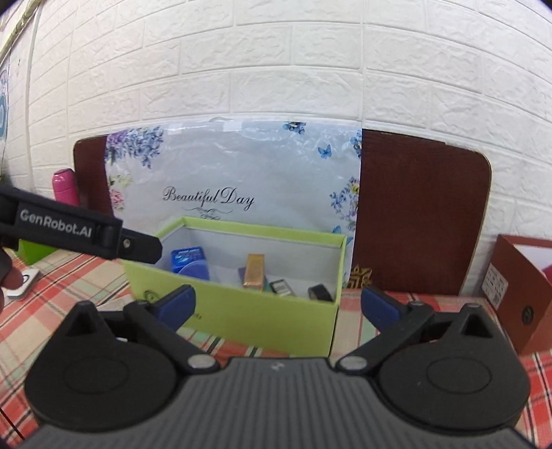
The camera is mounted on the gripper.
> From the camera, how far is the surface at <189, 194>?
Around 41.8 cm.
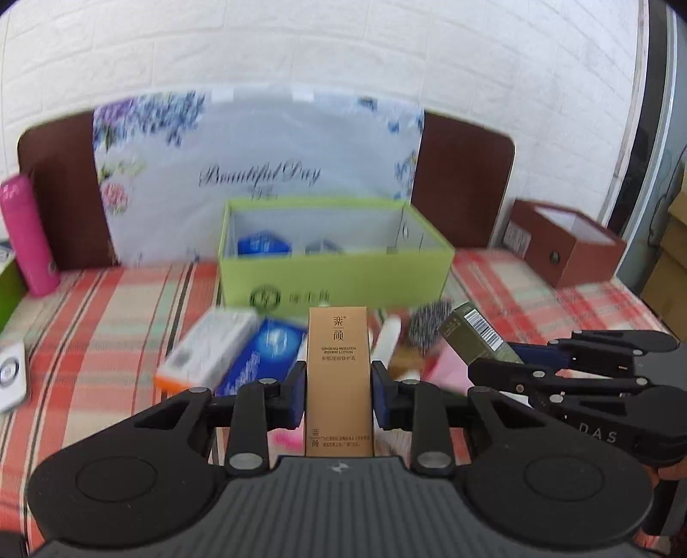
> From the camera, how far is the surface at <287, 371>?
Around 27.4 cm.
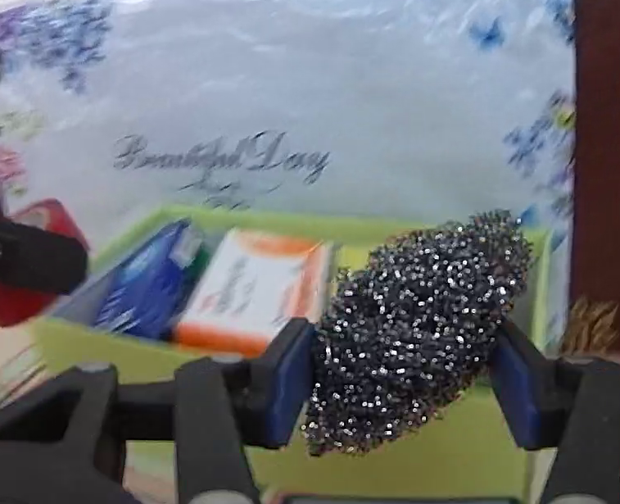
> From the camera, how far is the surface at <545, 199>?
Around 34.8 cm.
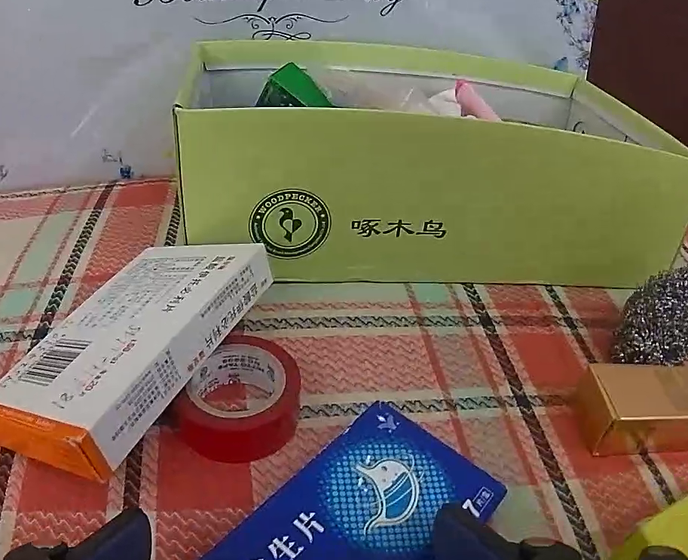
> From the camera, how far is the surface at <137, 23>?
Around 31.9 cm.
